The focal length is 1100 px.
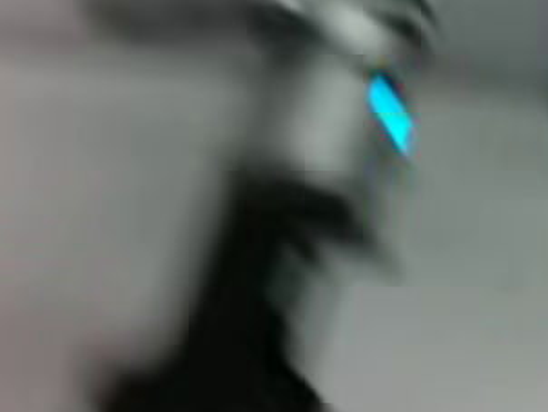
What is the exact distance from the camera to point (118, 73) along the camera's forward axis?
747mm

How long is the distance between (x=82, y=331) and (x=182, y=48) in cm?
25.5

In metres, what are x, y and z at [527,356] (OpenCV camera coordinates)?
(0.132, 0.079, 0.578)

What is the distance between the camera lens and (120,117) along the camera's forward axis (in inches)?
27.91

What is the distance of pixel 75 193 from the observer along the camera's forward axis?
648mm

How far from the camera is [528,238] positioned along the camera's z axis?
0.649 meters

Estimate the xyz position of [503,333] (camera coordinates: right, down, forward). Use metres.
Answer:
(0.123, 0.068, 0.590)

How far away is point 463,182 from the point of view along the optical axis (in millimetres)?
684

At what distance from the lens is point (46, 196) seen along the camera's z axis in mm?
645

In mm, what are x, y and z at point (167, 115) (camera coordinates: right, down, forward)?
(-68, -58, 715)

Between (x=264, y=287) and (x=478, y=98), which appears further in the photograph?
(x=478, y=98)

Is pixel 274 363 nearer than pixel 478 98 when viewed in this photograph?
Yes

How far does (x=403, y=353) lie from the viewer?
0.574 m

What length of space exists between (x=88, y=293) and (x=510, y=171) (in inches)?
10.95

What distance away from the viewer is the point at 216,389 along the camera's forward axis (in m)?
0.402

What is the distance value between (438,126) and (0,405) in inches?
13.32

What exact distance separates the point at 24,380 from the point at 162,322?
0.073 meters

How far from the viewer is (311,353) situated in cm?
56.9

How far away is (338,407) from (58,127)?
26.7 centimetres

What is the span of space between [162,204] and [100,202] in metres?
0.035
